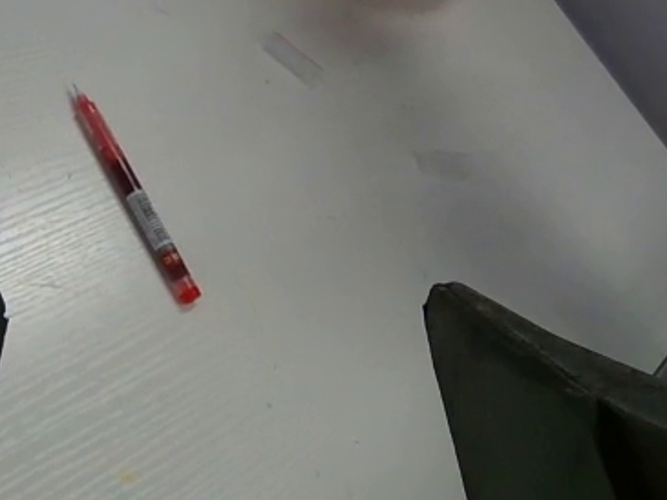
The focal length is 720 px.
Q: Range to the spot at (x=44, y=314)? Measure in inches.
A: approximately 11.2 inches
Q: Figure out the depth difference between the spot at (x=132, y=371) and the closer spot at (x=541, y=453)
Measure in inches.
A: approximately 7.6 inches
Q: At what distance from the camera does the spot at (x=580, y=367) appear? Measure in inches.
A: approximately 4.1 inches
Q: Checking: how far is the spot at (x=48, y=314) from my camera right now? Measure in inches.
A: approximately 11.2 inches
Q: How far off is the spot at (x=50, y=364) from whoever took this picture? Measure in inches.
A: approximately 10.9 inches
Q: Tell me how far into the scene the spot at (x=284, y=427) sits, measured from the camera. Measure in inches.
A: approximately 13.0 inches
